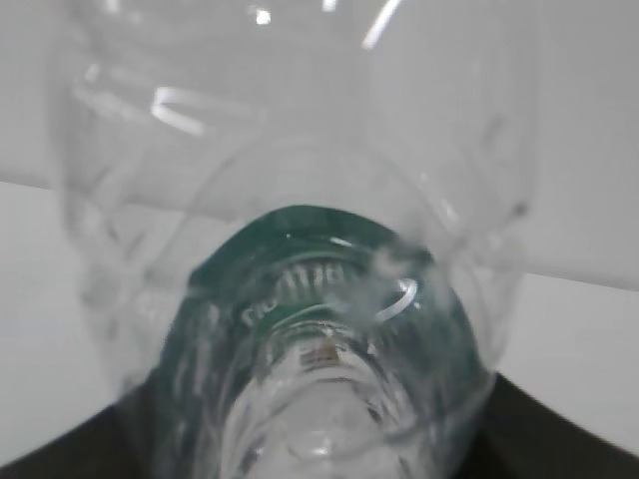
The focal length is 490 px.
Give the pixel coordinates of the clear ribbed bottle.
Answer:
(319,299)

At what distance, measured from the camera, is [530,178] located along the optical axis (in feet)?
1.621

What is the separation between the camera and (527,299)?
0.500 metres

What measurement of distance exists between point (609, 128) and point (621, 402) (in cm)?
23.9

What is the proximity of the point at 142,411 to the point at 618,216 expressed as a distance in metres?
0.534

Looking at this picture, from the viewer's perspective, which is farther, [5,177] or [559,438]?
[5,177]

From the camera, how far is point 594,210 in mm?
499

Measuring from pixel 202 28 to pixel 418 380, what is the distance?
36.3 centimetres

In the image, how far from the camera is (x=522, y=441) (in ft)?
0.218

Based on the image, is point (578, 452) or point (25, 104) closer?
point (578, 452)

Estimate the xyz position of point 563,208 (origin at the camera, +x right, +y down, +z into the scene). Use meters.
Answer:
(0.247, -0.014, 0.505)

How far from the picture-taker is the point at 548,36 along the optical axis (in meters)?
0.421

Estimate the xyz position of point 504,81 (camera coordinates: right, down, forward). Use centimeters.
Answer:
(16.5, -12.7, 44.5)

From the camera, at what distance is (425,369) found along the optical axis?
0.319ft

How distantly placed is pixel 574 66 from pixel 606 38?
0.031 meters

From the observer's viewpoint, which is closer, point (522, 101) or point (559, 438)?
point (559, 438)

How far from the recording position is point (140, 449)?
0.214 ft

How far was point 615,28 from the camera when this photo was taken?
0.407 metres
